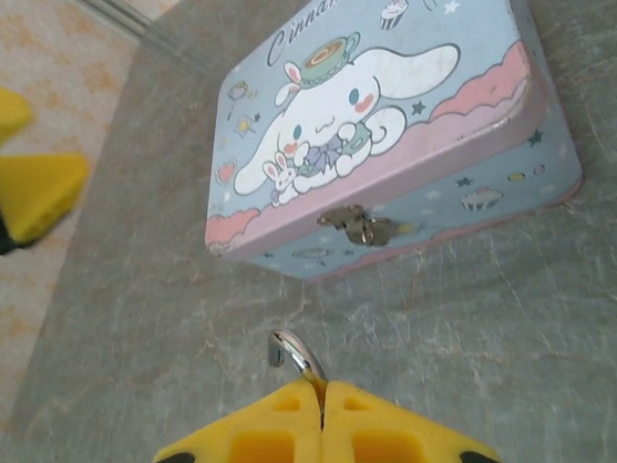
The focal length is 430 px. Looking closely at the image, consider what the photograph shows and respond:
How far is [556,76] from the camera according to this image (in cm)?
20.4

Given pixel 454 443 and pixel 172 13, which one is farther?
pixel 172 13

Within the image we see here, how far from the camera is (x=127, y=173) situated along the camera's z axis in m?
0.585

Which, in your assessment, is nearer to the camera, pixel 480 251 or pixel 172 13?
pixel 480 251

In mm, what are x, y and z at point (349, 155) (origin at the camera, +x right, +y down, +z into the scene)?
(17, -31, 177)

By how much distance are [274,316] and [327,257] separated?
3.13 inches

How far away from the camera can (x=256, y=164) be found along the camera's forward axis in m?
0.225

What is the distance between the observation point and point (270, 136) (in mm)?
223

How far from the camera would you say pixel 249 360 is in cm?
29.6

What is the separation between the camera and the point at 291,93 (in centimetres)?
22.1

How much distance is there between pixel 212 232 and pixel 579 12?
0.704ft

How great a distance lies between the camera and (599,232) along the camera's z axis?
6.70 inches

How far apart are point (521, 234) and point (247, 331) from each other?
0.635 feet

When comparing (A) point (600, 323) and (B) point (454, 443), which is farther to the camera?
(A) point (600, 323)

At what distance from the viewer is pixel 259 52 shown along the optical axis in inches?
10.21

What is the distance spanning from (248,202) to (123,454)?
0.291 m

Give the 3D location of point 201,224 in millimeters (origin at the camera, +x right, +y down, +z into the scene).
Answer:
(-99, -6, 403)
